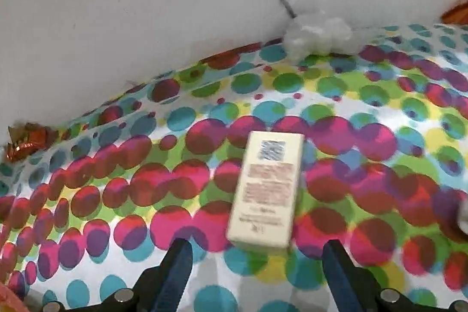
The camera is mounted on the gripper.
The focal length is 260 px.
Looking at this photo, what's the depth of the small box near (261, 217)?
0.119 m
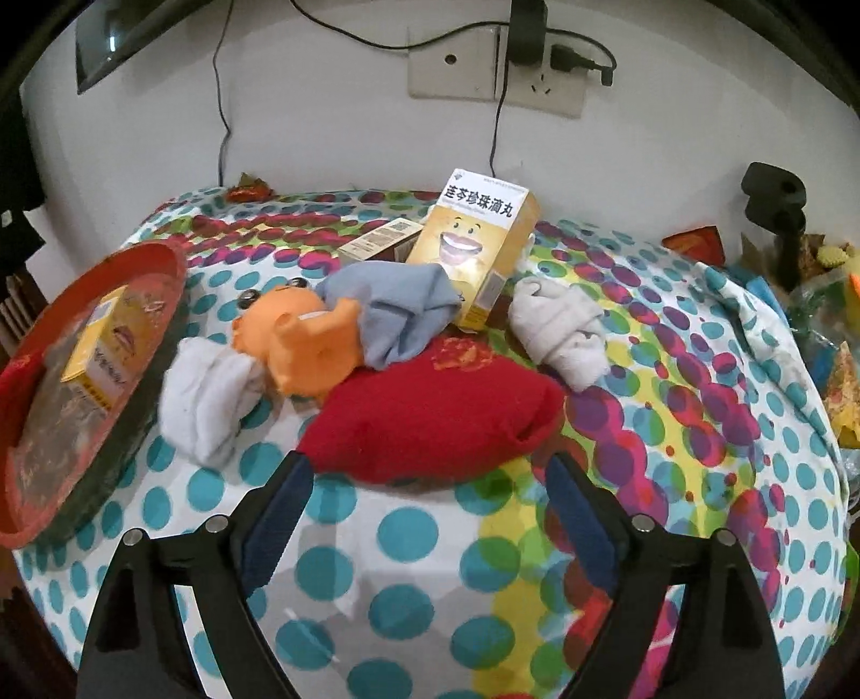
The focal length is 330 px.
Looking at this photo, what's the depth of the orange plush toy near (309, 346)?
0.132 m
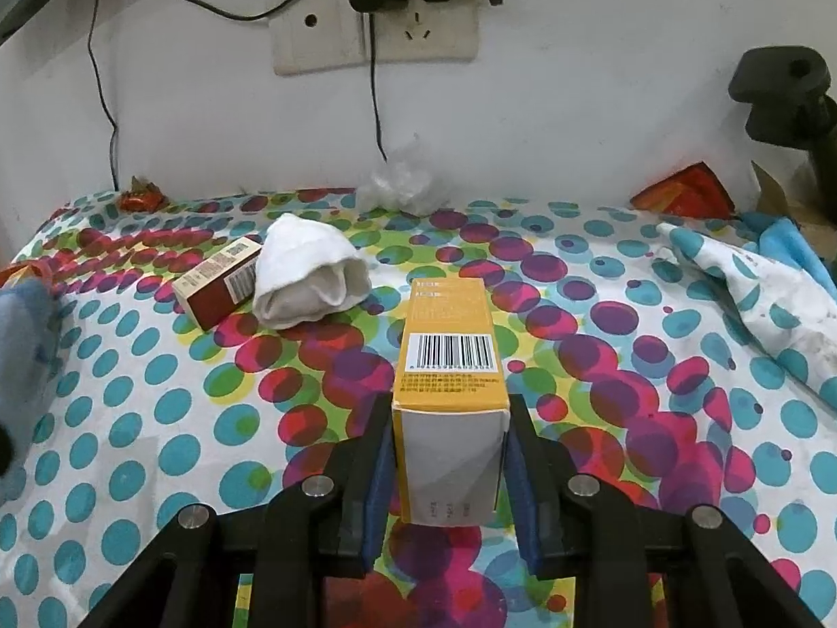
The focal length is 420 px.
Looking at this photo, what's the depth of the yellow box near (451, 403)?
0.099 m
